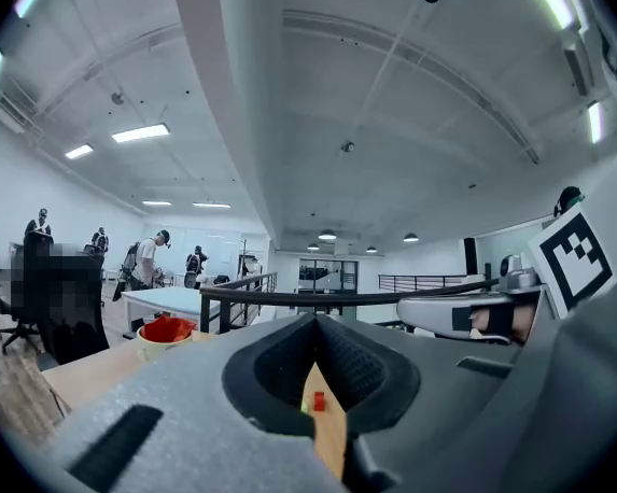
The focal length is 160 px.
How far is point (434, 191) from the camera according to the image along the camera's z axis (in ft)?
12.159

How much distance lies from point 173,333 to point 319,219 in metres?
5.644

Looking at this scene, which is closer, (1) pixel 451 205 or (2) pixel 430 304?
(2) pixel 430 304

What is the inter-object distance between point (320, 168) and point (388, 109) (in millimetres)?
1866

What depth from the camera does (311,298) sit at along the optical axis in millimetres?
1067

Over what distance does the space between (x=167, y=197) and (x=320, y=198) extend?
17.968ft

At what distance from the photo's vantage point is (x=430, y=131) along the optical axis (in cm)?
209.1

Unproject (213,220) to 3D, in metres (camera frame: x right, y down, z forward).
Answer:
(-3.353, -0.894, 5.251)

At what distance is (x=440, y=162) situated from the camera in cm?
269.9

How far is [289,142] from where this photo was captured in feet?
9.004

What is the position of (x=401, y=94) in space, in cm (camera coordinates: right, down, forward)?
(135.2, -221.1, 158.8)

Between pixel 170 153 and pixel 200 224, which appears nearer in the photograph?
pixel 170 153

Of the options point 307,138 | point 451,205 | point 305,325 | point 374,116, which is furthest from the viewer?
point 451,205

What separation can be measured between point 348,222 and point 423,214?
2.803 m

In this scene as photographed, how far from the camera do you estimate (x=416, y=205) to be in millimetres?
4508

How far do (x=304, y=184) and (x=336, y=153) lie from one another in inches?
52.19

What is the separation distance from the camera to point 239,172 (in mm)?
1589

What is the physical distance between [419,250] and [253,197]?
666.8 cm

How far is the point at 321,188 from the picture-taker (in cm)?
417.8

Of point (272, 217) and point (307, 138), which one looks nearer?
point (307, 138)

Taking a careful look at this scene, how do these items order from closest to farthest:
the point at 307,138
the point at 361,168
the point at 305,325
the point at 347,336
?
the point at 347,336 → the point at 305,325 → the point at 307,138 → the point at 361,168

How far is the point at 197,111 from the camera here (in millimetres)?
1963

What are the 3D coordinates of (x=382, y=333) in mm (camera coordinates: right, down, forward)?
(37, 45, 74)
